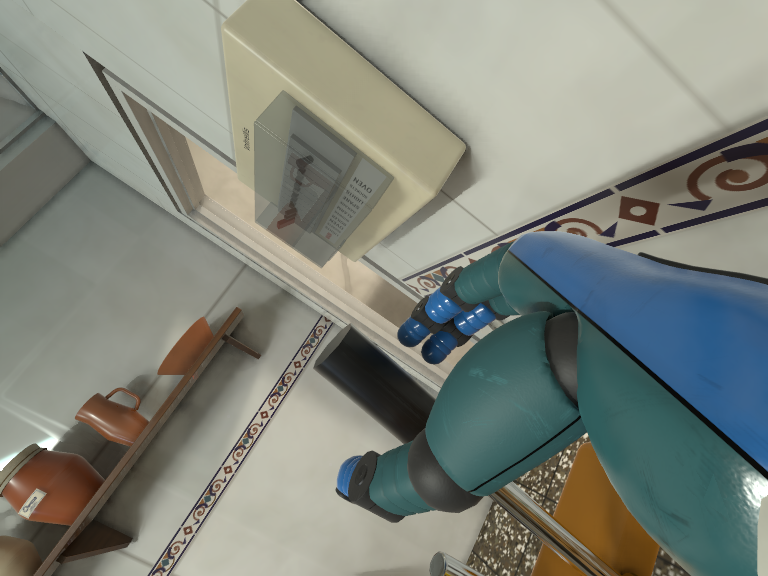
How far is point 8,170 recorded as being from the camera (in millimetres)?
1268

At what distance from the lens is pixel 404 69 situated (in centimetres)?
34.8

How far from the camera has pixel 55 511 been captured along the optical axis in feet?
3.98

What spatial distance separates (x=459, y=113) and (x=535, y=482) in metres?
1.96

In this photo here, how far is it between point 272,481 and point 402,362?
0.78 meters

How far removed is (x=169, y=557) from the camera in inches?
58.52

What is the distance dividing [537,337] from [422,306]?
107 mm

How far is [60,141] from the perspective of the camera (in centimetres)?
138.5

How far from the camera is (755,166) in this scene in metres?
0.26

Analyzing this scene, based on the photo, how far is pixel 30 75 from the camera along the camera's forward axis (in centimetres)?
100.5

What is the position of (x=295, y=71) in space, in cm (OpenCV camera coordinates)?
(-7.9, -19.3, 33.2)

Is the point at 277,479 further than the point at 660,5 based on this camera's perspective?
Yes

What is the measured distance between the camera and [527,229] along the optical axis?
0.45 meters

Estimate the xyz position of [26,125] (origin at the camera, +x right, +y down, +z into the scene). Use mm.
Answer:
(-1219, -554, 1269)

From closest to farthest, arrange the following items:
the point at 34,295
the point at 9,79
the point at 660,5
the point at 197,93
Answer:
1. the point at 660,5
2. the point at 197,93
3. the point at 9,79
4. the point at 34,295

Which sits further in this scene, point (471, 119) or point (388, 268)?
point (388, 268)

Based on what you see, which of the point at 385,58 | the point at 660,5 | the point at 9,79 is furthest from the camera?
the point at 9,79

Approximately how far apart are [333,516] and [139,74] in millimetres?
1781

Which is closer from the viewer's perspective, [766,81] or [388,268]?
[766,81]

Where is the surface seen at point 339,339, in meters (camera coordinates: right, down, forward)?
(-0.021, 0.024, 0.174)

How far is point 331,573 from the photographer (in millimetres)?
1670

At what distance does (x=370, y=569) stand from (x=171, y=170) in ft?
6.11

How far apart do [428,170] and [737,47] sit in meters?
0.22
